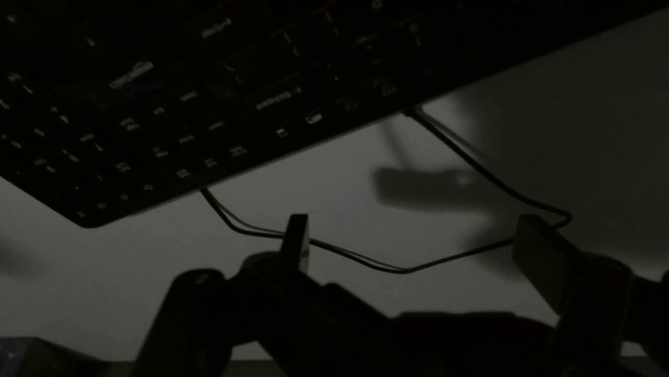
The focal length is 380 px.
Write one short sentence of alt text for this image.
A robot gripper reaches toward a black keyboard and its loose cable in low light.
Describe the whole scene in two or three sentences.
A dark keyboard with pale key markings runs across the top of a dim view, resting over a plain pale surface. A thin dark cable loops out from its edge and passes near two gripper fingers at the bottom. Soft shadows fall across the surface on the right.
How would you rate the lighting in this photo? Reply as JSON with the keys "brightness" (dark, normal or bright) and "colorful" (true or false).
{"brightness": "dark", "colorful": false}
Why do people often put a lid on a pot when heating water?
A lid traps heat and steam, so the water boils faster.
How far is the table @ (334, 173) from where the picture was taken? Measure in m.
approx. 0.232 m
